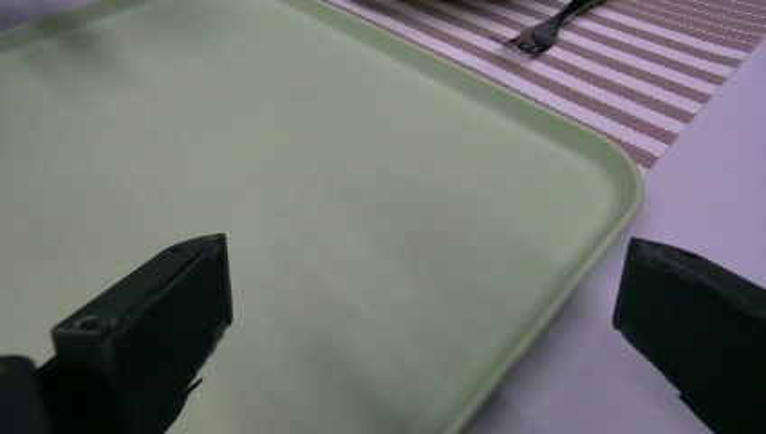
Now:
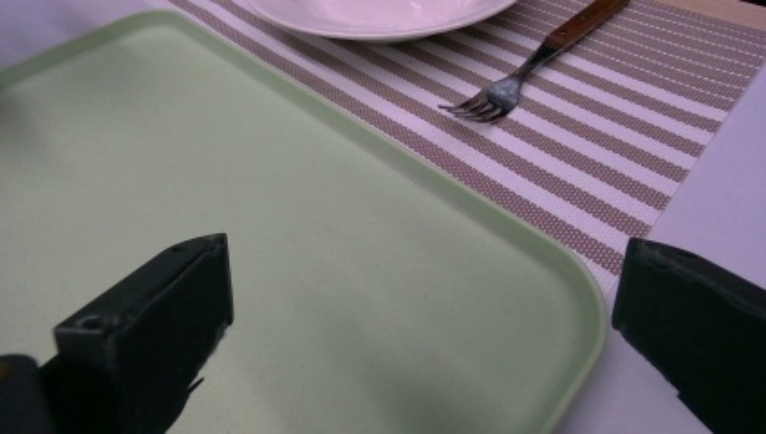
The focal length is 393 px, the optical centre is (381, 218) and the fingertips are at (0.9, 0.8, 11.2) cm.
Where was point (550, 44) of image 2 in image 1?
out of view
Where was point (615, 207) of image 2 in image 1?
[644, 119]
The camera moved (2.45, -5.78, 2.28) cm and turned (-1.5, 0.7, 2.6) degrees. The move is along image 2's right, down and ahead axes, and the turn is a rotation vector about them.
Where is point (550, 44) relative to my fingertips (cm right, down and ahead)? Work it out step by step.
Match in image 1: out of view, so can't triangulate
Depth by eye ≈ 24.6 cm
Right of the camera ≈ 10.7 cm
Down from the camera ≈ -11.0 cm
From the fingertips = (right, down, depth) - fingertips = (10.7, -11.0, 24.6) - (0.9, 0.8, 11.2) = (9.8, -11.8, 13.4) cm
Would closing now pinch that exact spot? no
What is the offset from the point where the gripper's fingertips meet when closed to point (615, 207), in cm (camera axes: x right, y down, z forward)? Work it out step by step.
Match in image 1: (644, 119)
Lens distortion: small
Corrected for the turn = (644, 119) rotated by (1.5, -0.7, -2.6) degrees = (634, 97)
Shift in y = 97 - 207 = -110 px
Pixels from centre = 97 - 218 = -121 px
Depth = (focal length × move down - pixels from centre × move ahead) / shift = (393 × (-5.78) - (-121) × 2.28) / (-110) = (-2271.54 - (-275.88)) / (-110) = -1995.66 / (-110) = 18.1 cm
Right of the camera = (x - centre x) × depth / focal length = (615 - 381) × 18.1 / 393 = 10.8 cm
Down from the camera = (y - centre y) × depth / focal length = (207 - 218) × 18.1 / 393 = -0.5 cm
From the fingertips = (right, down, depth) - fingertips = (10.8, -0.5, 18.1) - (0.9, 0.8, 11.2) = (9.9, -1.3, 6.9) cm
Would closing now pinch that exact spot? no
